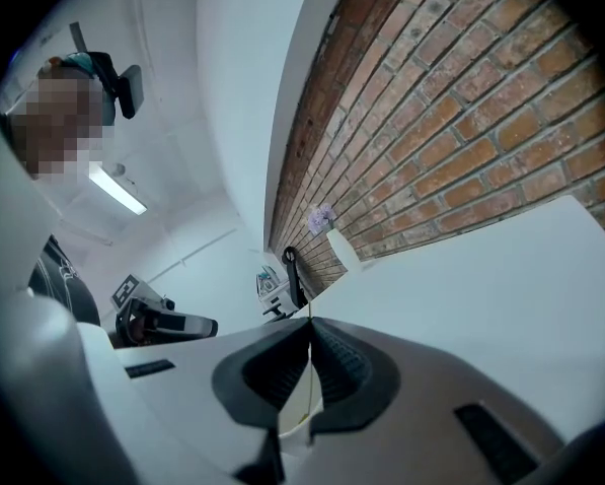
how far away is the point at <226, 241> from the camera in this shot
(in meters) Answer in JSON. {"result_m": 2.938}
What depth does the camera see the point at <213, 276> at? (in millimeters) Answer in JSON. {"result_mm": 2690}
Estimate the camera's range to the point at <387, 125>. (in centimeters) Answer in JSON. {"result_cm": 33.2}
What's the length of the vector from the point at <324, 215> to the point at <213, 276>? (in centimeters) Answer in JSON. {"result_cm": 286.6}
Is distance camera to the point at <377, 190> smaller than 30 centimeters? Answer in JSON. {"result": false}
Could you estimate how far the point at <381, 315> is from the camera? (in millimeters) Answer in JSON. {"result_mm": 298}
